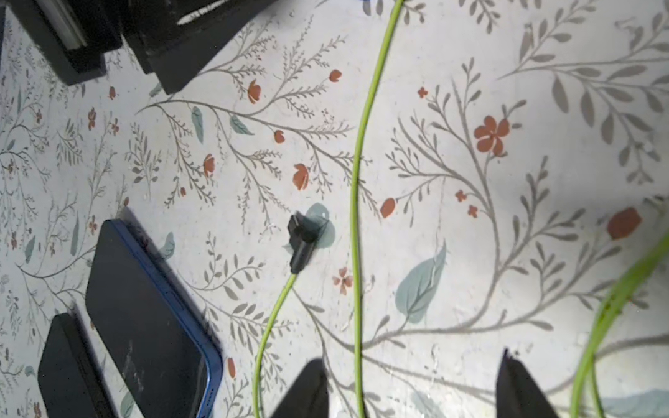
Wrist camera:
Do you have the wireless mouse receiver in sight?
No
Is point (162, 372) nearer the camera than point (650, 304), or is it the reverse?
Point (650, 304)
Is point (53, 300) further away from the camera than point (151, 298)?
Yes
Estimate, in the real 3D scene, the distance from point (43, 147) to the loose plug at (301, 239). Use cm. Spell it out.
Thirty-six centimetres
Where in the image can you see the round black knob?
No round black knob visible
